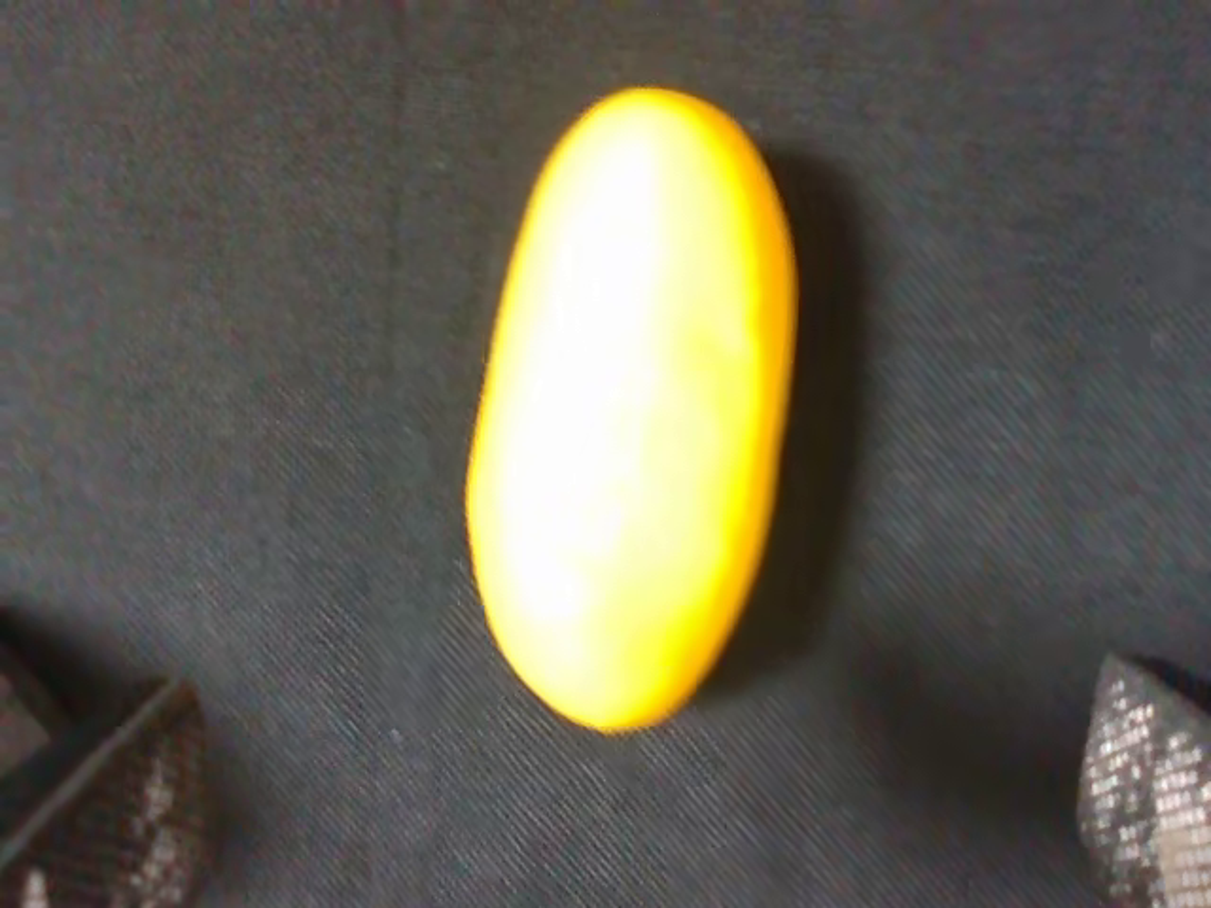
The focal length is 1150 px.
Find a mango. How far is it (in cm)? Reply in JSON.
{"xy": [632, 417], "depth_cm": 19.7}
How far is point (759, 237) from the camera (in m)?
0.199
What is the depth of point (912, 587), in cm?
25.1
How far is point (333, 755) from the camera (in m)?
0.271
